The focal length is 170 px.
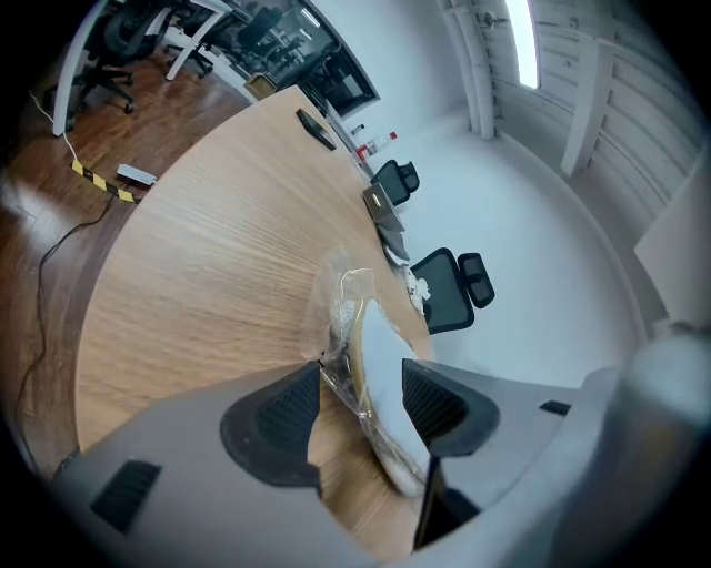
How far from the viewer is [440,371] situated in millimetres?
69

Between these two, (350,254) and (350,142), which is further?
(350,142)

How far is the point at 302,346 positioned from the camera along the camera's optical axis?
122 mm

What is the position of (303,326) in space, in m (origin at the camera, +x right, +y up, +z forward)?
(-0.040, -0.033, 0.118)

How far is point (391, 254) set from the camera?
0.461 metres

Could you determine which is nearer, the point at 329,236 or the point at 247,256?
the point at 247,256

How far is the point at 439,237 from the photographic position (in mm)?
1597

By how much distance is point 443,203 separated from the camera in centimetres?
165.7

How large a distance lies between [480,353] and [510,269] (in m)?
0.775

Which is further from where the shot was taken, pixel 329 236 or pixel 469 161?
pixel 469 161

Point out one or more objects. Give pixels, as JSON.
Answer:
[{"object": "bagged shoe", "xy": [379, 372]}]

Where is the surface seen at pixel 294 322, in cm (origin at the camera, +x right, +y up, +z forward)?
(-4.5, -2.8, 11.2)

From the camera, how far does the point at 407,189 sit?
1618 millimetres

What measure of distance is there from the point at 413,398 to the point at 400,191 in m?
1.907

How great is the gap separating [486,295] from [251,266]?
1.198 m

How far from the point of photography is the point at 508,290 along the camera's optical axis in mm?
1148

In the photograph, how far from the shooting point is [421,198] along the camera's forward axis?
181.2 cm

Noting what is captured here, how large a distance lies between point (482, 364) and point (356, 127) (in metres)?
3.178
